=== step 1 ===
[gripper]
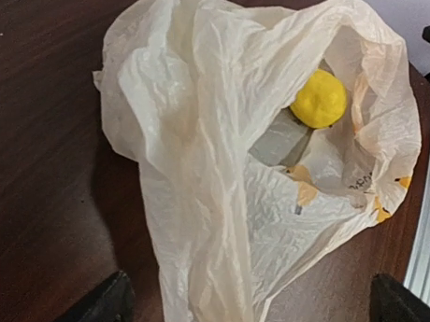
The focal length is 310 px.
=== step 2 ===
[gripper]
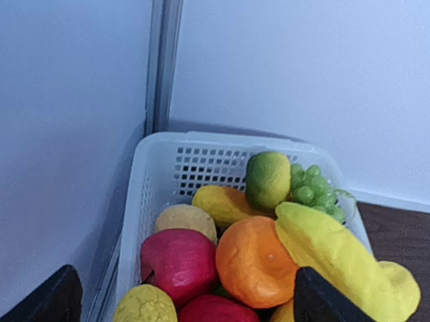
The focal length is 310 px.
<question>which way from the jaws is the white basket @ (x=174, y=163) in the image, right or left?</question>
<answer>Left.</answer>
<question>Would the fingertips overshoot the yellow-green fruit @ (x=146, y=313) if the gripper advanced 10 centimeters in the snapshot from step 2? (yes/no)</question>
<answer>Yes.</answer>
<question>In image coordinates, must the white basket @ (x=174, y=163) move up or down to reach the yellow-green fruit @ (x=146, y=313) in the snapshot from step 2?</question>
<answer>Down.</answer>
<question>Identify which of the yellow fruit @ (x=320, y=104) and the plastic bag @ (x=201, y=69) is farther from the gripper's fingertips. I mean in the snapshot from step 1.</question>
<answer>The yellow fruit.</answer>
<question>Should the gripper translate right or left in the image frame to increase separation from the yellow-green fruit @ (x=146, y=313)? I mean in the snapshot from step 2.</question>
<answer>Right.</answer>
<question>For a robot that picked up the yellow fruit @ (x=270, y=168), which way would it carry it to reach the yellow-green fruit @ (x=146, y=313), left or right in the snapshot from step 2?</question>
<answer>Left.</answer>
